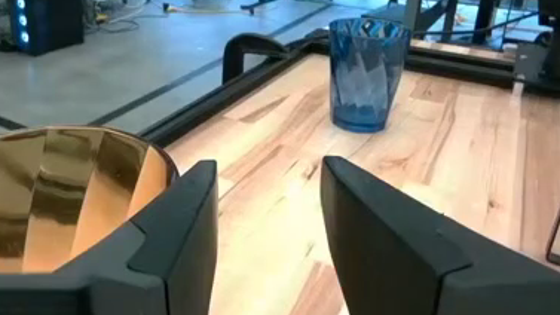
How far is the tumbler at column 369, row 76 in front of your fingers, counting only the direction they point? 39.0 cm
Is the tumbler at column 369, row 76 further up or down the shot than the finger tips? up
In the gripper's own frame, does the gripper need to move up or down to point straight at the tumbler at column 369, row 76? down
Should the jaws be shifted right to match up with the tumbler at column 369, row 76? yes
